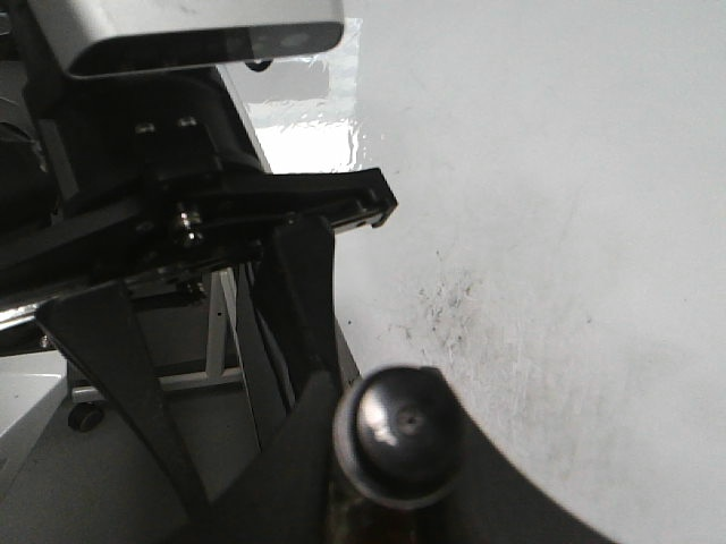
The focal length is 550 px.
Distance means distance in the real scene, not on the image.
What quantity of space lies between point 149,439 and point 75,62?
0.10 meters

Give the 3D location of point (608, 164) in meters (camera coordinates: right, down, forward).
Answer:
(0.133, -0.052, 0.307)

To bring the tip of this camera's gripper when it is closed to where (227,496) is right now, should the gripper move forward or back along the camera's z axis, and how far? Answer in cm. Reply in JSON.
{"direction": "back", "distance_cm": 4.7}

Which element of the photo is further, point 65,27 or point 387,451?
point 65,27

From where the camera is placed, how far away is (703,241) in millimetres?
257

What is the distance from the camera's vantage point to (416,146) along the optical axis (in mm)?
414

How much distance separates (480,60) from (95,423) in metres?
1.17

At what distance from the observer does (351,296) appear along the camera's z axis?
37.5 centimetres

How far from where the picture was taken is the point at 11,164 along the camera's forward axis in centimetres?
34.6

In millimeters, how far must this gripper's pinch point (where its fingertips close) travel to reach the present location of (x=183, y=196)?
88

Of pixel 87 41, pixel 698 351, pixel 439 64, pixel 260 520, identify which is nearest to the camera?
pixel 260 520

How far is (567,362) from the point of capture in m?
0.27

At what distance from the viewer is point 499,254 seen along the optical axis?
1.058ft

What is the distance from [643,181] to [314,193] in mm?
188

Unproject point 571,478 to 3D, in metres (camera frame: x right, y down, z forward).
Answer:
(0.088, 0.095, 0.242)

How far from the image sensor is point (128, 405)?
0.489 ft

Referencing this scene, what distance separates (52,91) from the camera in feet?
0.56

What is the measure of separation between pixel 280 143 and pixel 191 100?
36.1 cm

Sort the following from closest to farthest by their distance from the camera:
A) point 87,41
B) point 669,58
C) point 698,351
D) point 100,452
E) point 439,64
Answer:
point 87,41
point 698,351
point 669,58
point 439,64
point 100,452

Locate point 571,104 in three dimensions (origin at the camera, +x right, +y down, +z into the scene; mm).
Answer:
(125, -96, 344)

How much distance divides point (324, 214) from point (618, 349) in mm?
153

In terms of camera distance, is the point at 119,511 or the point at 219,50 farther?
the point at 119,511

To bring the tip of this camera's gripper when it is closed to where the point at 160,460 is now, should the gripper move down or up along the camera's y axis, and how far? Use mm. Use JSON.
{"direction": "down", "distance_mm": 21}

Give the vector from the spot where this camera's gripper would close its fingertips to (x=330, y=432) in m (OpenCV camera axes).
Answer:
(-0.006, -0.005, -0.032)

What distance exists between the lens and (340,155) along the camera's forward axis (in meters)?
0.47

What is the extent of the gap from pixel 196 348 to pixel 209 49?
1122 millimetres

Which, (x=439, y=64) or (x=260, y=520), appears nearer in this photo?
(x=260, y=520)
